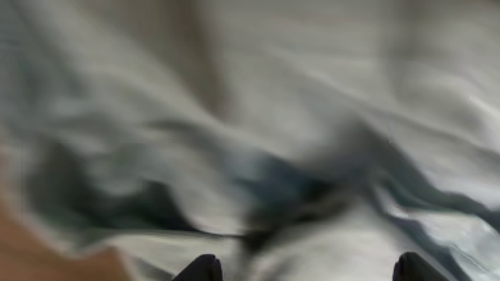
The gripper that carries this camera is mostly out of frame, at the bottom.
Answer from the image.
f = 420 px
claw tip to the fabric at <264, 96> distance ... 5.8 centimetres.
